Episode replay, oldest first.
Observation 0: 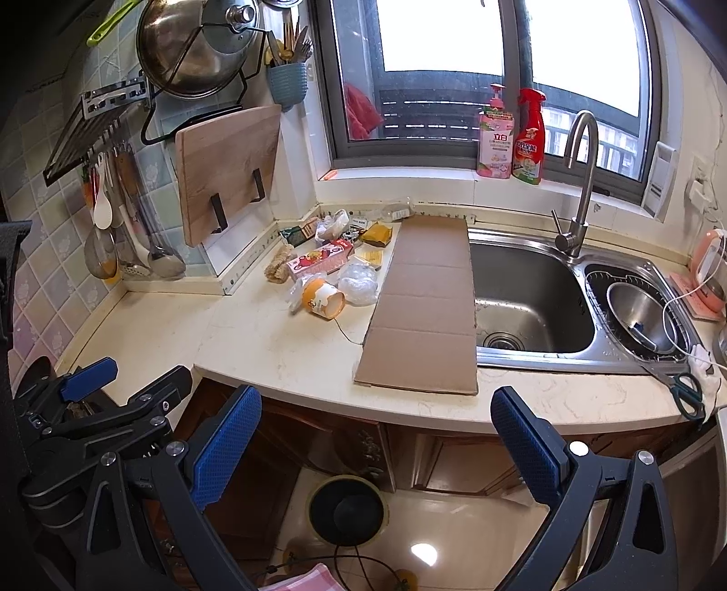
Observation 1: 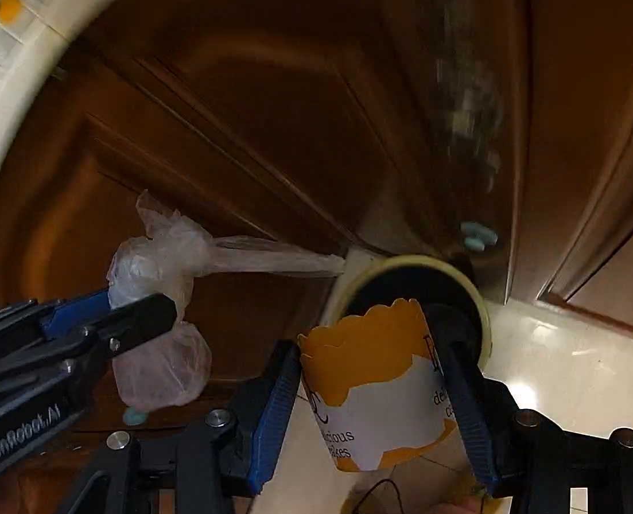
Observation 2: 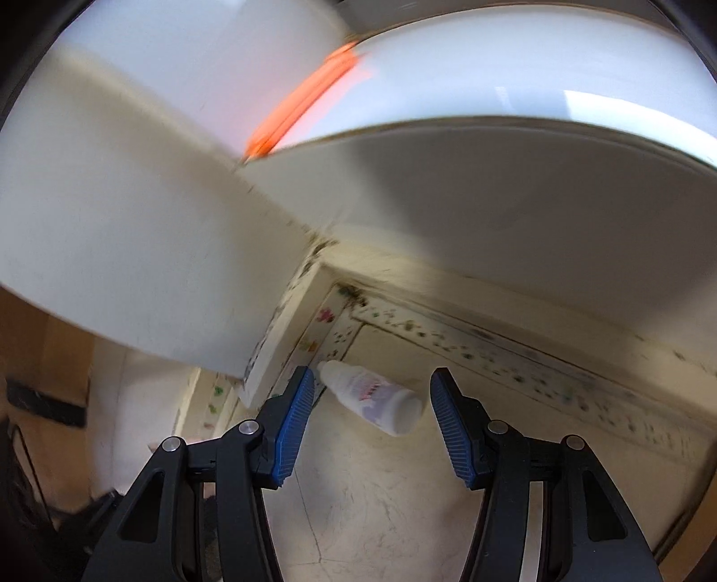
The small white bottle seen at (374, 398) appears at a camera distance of 12.3 cm.
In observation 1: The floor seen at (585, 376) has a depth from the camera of 53.4 cm.
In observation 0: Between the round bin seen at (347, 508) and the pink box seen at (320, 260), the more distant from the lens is the round bin.
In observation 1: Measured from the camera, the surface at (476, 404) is 8.0 cm away.
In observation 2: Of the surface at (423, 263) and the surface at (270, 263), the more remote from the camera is the surface at (270, 263).
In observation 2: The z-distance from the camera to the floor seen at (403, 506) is 12.3 cm.
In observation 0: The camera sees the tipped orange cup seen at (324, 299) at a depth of 51.9 cm.
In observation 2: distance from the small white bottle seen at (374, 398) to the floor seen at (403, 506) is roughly 6.8 cm
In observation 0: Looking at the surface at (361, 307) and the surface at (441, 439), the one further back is the surface at (361, 307).
